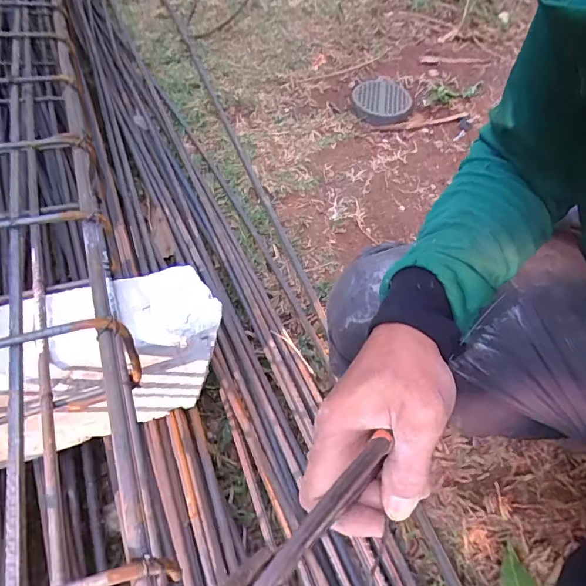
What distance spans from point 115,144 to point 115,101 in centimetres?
24.7

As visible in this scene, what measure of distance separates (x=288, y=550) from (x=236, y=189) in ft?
3.046

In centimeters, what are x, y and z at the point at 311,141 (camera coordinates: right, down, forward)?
(4.8, -39.2, 115.3)

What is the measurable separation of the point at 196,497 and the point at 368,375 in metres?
0.417

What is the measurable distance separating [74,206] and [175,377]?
0.880 feet

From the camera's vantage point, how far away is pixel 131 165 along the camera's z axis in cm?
103.4

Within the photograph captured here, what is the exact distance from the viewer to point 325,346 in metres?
0.785

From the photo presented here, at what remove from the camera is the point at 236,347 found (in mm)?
746

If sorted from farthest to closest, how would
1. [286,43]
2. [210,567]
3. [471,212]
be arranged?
[286,43] > [210,567] > [471,212]

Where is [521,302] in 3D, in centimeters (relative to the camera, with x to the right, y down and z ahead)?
(18.6, 0.8, 36.2)

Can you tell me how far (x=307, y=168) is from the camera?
109.0cm

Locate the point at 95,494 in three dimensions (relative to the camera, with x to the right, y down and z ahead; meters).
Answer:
(-0.281, 0.286, 0.633)

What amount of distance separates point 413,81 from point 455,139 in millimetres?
308

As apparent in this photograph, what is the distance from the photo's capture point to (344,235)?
95.7 centimetres

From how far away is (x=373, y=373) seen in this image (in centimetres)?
25.7

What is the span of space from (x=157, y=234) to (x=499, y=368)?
0.708 m

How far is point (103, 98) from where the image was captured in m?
1.160

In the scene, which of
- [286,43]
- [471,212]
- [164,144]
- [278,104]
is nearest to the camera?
[471,212]

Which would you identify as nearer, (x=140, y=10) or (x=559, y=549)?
(x=559, y=549)

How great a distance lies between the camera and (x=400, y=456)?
0.242 m

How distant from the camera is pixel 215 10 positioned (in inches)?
57.26

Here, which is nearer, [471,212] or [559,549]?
[471,212]

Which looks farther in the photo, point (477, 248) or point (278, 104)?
point (278, 104)
